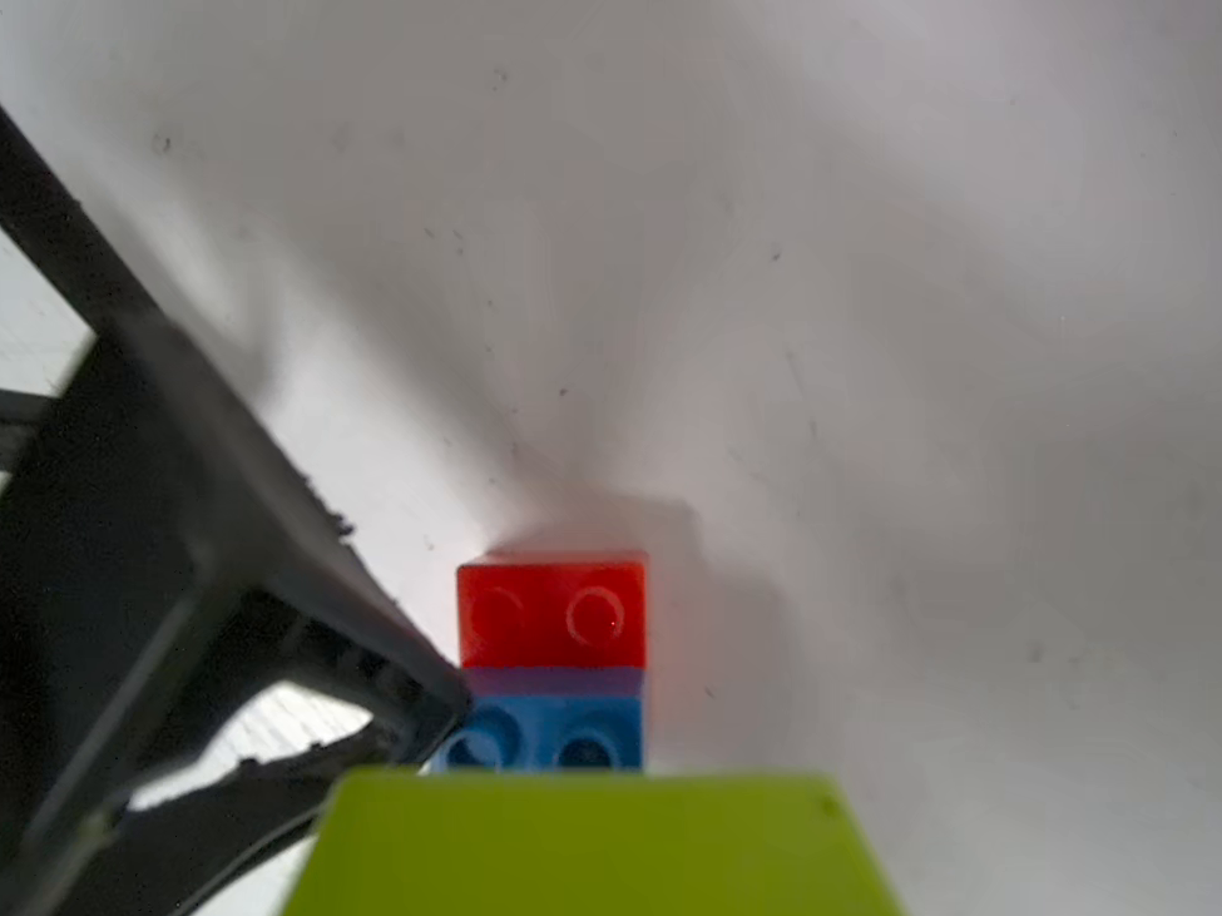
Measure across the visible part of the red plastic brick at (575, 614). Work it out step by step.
Physical size ≈ 3.0 cm
Opposite edges: (459, 614), (644, 614)
Size in pixels = 644 - 459 = 185 px
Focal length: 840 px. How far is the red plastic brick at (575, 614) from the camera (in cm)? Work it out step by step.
Distance from the camera = focal length × physical size / size in pixels = 840 × 3.0 / 185 = 13.6 cm
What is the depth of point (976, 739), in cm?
14.8
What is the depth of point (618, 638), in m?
0.134
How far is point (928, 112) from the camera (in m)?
0.140
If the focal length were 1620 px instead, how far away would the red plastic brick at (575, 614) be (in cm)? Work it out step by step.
Distance from the camera = focal length × physical size / size in pixels = 1620 × 3.0 / 185 = 26.3 cm
